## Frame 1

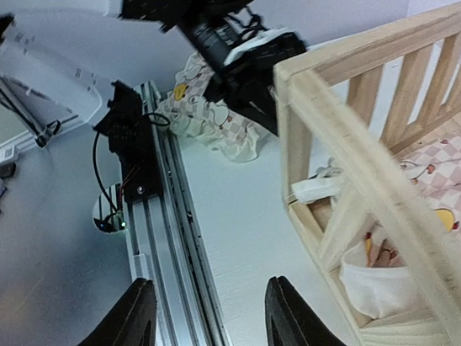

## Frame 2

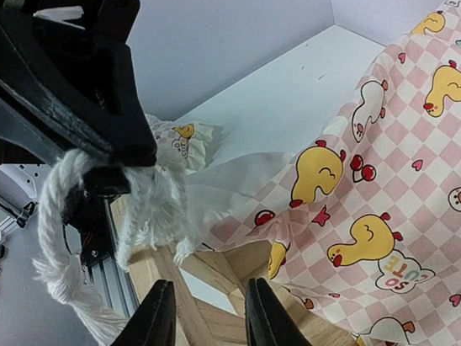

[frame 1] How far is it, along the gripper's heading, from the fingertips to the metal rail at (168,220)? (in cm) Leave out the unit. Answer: 29.3
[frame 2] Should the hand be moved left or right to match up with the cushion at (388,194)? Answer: right
